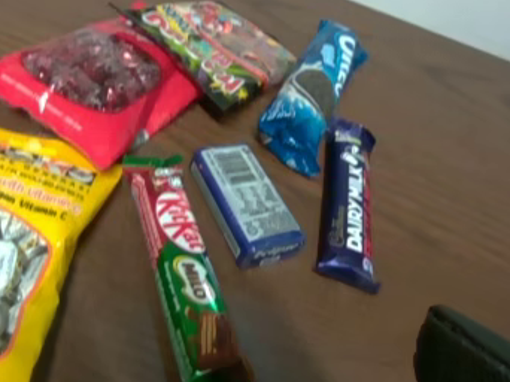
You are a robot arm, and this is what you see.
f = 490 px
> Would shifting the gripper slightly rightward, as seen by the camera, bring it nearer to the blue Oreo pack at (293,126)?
yes
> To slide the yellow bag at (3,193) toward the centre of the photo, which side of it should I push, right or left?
left
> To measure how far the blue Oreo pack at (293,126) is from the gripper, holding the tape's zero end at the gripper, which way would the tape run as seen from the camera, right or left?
right
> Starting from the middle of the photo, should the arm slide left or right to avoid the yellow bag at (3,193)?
right
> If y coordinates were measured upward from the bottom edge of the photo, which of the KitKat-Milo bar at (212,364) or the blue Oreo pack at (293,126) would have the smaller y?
the KitKat-Milo bar
